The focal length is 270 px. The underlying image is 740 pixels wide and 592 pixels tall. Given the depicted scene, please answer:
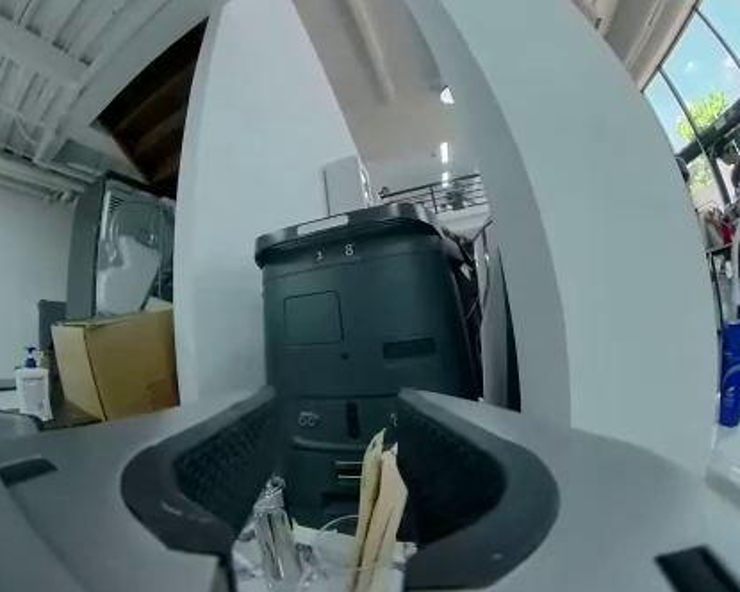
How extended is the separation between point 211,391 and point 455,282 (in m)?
0.74

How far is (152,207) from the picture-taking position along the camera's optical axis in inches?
50.31

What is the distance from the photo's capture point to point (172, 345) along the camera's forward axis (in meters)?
0.71

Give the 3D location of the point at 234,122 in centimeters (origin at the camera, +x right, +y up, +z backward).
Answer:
(-54.3, 70.7, -87.4)

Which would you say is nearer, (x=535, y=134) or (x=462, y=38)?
(x=535, y=134)

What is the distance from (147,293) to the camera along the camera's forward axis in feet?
4.01

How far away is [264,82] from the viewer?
111.3cm

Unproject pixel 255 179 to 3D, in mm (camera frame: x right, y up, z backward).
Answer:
(-475, 488, -998)

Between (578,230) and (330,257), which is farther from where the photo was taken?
(330,257)

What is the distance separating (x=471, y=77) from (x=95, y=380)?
102.5cm

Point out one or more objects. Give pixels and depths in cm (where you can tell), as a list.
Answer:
- clear cup (330, 573)
- chrome faucet (275, 532)
- dark grey bin (355, 318): 62.9 cm

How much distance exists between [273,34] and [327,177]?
1.11m

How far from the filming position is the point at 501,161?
1.077 ft

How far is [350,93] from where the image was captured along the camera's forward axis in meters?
4.80

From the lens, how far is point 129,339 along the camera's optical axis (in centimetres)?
57.8

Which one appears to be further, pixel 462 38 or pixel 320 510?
pixel 320 510

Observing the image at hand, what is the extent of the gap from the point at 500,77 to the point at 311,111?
1.97 m

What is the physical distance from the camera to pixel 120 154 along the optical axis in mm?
1510
